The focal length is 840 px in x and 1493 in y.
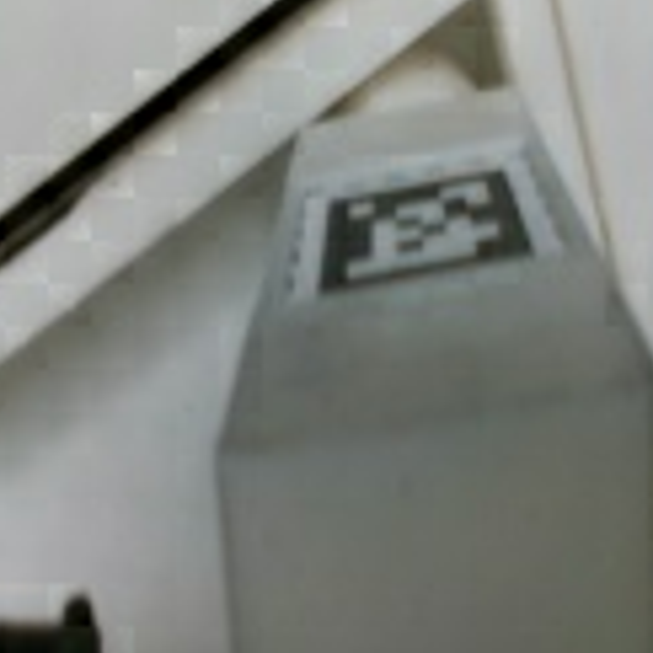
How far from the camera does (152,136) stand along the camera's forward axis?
119 millimetres

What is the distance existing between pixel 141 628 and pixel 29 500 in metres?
0.024

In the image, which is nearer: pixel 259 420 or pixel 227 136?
pixel 259 420

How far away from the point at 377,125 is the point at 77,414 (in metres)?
0.070

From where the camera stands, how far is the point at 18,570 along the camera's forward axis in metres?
0.163

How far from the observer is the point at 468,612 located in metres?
0.058

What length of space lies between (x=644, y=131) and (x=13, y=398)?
0.362 feet

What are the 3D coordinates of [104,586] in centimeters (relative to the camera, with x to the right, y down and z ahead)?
(-4.1, 2.7, 16.2)

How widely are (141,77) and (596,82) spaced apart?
0.202ft

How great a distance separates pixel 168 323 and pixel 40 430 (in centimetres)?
2.6

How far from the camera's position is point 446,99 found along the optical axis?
11.9 centimetres

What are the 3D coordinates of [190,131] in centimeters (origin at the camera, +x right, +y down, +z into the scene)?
(-1.9, -1.5, 11.7)

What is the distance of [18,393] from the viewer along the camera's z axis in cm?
15.6

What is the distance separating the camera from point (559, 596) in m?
0.057

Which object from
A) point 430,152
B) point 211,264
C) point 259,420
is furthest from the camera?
point 211,264

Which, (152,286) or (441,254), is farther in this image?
(152,286)

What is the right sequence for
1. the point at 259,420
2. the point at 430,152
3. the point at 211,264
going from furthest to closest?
the point at 211,264 > the point at 430,152 > the point at 259,420

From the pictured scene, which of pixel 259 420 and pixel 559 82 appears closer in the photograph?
pixel 259 420

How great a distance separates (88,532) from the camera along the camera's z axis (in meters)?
0.160

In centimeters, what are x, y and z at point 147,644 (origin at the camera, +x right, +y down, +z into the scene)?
(-3.3, 3.3, 16.4)

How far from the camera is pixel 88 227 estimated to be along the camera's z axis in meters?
0.121

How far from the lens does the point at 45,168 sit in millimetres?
119
